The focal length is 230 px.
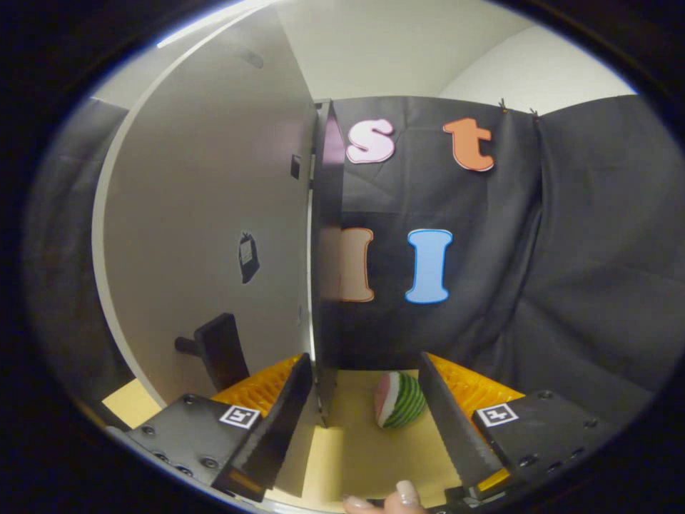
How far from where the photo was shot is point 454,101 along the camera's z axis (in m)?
0.61

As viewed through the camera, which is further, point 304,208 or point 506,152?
point 506,152

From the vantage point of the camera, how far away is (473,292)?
697 millimetres

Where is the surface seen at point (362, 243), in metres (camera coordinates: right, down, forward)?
(0.066, -0.050, 0.771)

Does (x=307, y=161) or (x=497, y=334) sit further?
(x=497, y=334)

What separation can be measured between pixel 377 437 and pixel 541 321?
66.7 centimetres

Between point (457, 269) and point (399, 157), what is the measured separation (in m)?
0.47

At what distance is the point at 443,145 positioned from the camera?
25.62 inches

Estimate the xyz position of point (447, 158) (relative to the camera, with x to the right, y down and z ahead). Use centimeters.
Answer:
(33.3, -38.3, 65.5)

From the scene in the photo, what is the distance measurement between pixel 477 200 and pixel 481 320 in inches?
19.35

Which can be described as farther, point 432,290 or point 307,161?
point 432,290

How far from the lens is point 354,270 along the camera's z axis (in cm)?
79.2

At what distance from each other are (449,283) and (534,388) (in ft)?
1.89

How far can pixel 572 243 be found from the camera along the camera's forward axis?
43.9 cm

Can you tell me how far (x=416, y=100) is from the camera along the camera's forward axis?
0.65 meters

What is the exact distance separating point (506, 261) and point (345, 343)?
0.68m

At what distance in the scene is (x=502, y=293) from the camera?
2.201 ft

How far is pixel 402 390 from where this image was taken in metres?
0.53

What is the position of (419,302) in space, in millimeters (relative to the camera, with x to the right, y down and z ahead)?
(262, 179, 761)

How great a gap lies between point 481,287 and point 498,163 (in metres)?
0.50

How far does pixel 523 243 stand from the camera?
61.7 cm

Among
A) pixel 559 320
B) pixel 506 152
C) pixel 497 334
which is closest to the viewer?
pixel 559 320

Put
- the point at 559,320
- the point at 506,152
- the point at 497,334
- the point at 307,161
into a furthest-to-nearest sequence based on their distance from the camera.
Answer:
the point at 497,334 → the point at 506,152 → the point at 559,320 → the point at 307,161
